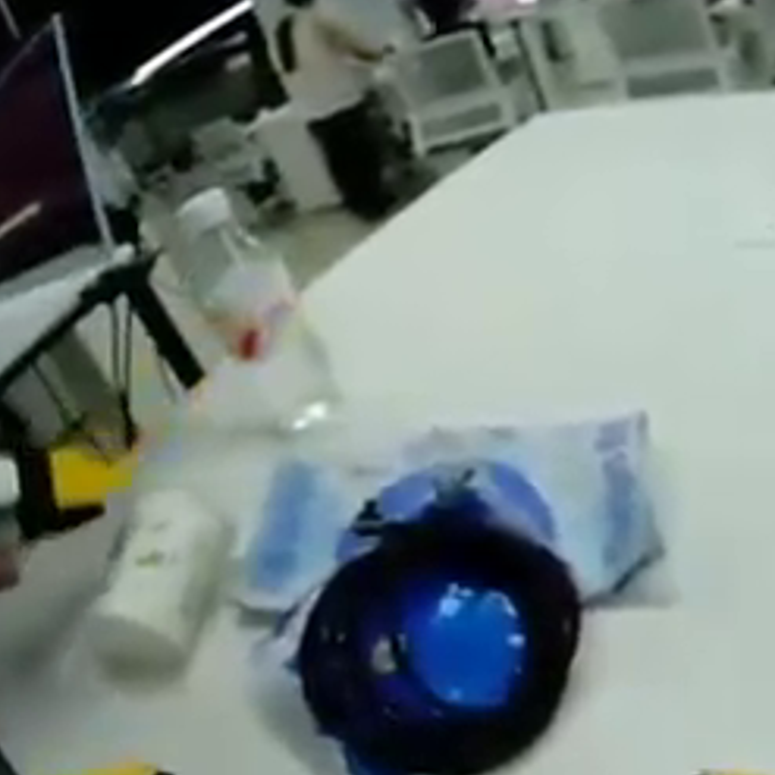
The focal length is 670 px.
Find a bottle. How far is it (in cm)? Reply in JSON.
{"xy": [240, 280], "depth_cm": 41.1}
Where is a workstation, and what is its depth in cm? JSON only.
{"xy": [610, 591], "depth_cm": 27.3}
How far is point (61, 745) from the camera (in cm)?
31.4
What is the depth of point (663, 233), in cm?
52.6
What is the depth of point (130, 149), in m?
4.048
